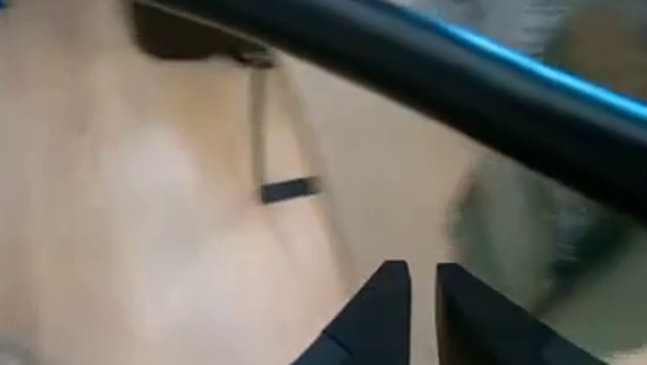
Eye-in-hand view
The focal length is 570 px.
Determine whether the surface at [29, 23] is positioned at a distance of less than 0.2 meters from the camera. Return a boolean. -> False
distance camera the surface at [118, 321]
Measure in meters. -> 0.279 meters, roughly.
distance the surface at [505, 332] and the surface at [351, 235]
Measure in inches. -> I get 3.0 inches.
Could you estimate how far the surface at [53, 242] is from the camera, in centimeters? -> That's 29.8 centimeters.
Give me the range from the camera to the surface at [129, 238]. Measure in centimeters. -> Roughly 30.2 centimeters from the viewpoint.
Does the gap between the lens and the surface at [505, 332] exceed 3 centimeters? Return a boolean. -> True
